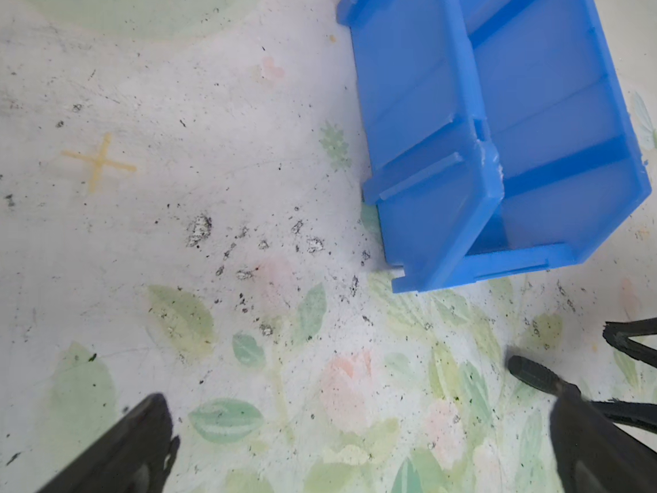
Input: How far does the camera sit from the point at (x=303, y=18)? Roughly is fine.
Output: 28 centimetres
Input: Estimate the distance from the camera to the point at (x=603, y=197). Roughly is fine.
Output: 25 centimetres
Input: How far is the point at (x=303, y=18) located from the point at (x=552, y=234)? Roughly is fine.
Output: 25 centimetres
